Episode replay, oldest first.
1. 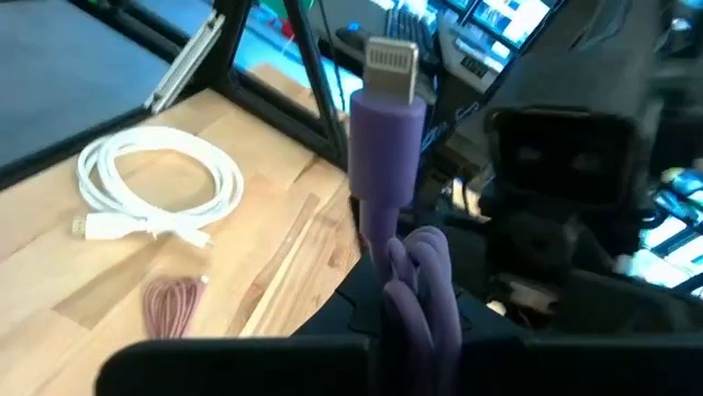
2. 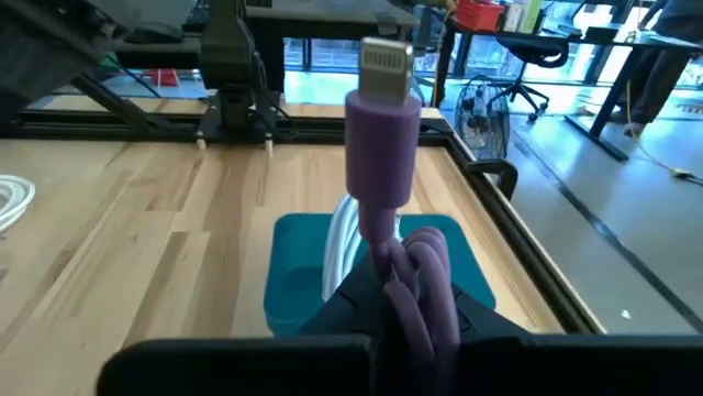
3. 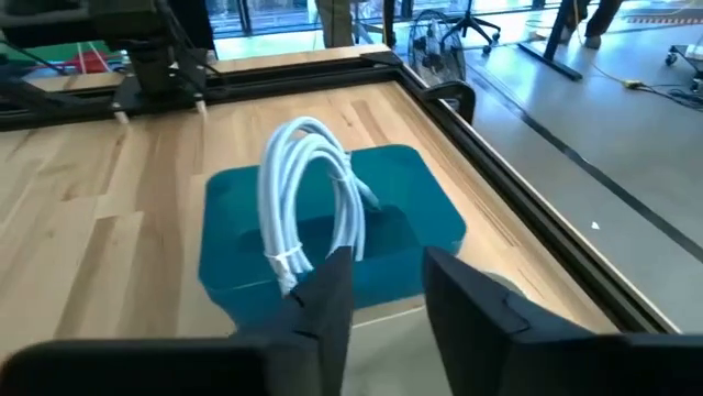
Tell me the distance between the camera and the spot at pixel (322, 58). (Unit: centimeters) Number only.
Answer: 66.6
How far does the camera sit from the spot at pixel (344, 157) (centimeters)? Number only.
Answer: 30.4
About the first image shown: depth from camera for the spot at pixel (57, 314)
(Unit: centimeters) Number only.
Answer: 25.3
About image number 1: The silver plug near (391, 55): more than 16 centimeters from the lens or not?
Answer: no
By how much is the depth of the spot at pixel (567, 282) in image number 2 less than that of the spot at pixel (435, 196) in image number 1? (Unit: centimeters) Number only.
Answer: 15.9
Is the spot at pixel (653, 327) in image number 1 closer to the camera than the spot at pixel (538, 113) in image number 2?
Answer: yes
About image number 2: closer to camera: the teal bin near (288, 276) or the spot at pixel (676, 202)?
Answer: teal bin near (288, 276)
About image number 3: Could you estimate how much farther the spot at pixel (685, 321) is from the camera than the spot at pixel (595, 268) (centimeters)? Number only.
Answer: 95.0
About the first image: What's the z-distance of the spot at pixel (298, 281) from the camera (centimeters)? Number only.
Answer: 37.7
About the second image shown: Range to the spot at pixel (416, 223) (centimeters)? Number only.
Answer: 37.8
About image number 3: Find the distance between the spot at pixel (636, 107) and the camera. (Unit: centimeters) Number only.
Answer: 244.1
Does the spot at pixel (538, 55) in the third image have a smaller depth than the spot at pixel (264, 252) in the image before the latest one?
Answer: no
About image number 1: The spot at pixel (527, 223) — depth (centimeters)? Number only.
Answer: 13.9
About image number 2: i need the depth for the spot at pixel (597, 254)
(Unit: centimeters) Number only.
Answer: 181.4
